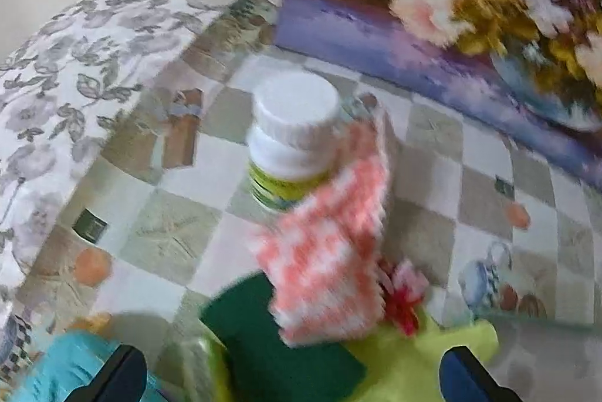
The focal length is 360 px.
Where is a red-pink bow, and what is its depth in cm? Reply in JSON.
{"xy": [403, 299], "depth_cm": 23.8}
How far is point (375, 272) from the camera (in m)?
0.24
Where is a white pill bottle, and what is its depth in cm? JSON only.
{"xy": [292, 137], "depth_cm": 19.5}
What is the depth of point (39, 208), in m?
0.26
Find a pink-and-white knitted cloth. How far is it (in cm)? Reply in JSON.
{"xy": [327, 249], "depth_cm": 19.6}
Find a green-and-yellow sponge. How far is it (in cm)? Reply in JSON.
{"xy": [211, 395], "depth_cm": 17.8}
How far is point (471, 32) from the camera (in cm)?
28.1
